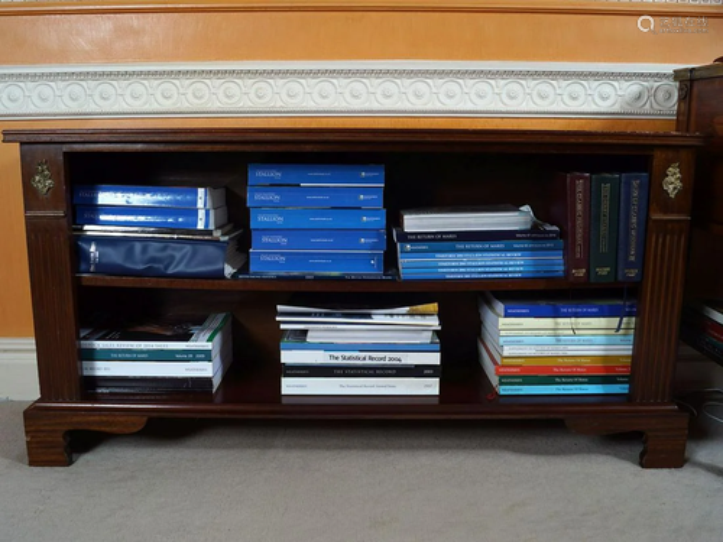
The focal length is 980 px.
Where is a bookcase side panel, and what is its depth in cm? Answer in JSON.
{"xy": [52, 269], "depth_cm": 182.5}
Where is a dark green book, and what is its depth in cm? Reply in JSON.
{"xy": [563, 379], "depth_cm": 189.6}
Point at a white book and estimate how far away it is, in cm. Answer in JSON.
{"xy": [360, 318], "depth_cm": 188.0}
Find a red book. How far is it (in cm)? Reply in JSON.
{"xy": [573, 221], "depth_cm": 181.3}
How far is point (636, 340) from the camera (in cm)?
185.6
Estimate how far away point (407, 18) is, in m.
2.052
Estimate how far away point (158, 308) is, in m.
2.130
